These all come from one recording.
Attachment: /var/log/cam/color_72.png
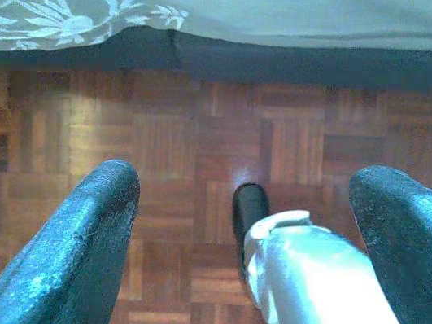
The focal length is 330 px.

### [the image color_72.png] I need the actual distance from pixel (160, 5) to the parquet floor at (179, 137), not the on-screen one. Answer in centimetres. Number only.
38.0

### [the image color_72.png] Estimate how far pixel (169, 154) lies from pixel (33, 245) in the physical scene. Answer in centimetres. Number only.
61.7

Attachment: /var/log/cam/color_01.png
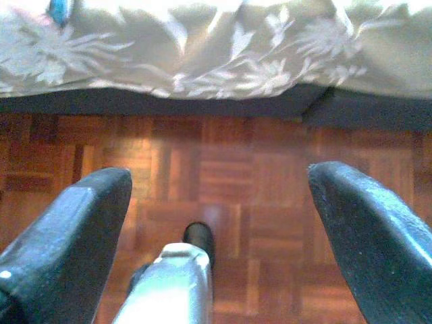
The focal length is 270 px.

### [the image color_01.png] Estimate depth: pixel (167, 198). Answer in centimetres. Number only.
69.4

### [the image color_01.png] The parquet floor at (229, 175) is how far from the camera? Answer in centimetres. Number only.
69.8

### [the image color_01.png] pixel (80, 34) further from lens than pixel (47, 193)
nope

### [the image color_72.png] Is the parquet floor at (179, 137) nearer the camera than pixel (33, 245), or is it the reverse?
pixel (33, 245)

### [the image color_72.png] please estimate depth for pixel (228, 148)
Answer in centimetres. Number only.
67.4

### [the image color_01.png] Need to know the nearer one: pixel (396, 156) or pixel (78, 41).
pixel (78, 41)

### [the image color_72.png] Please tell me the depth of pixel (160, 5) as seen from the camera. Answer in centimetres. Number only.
30.9

